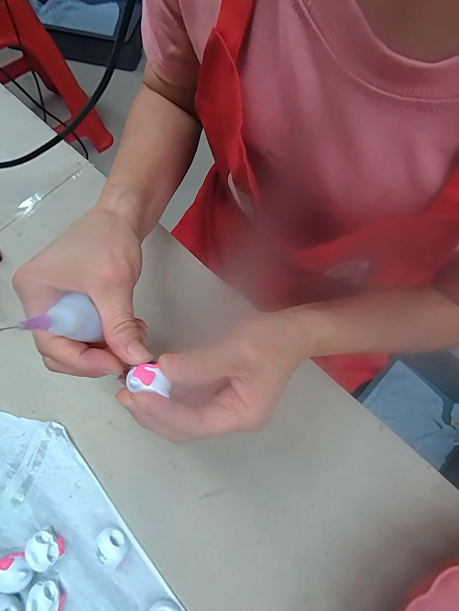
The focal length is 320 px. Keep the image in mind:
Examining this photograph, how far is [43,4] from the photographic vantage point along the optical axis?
1.440 meters

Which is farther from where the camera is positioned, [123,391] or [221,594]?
[221,594]

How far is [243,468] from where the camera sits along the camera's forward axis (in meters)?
0.273

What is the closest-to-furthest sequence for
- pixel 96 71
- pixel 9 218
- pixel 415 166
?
pixel 415 166
pixel 9 218
pixel 96 71

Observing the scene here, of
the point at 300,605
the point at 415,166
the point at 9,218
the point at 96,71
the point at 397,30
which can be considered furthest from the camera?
the point at 96,71

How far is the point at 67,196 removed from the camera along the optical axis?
35.7 cm

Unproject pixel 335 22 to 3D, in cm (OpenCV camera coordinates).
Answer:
(5.1, -13.8, 16.3)

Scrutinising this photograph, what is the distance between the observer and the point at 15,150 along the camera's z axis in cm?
57.2

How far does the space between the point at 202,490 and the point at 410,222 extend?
10.02 inches

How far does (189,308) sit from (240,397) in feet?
0.270

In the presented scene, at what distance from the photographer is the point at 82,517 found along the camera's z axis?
0.258 m

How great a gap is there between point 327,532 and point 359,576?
0.037m

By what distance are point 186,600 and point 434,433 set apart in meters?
0.958

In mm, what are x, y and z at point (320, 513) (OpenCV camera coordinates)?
(75, 171, 261)

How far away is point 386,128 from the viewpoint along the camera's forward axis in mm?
178

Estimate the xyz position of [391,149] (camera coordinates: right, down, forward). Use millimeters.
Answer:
(89, -85, 182)

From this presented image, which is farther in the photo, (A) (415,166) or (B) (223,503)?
(B) (223,503)

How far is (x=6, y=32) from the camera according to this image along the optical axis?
2.648ft

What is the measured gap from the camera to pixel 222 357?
7.76 inches

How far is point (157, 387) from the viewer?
0.184m

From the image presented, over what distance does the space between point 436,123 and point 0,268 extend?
37.6cm

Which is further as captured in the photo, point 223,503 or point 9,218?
point 9,218

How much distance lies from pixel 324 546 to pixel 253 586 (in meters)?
0.064
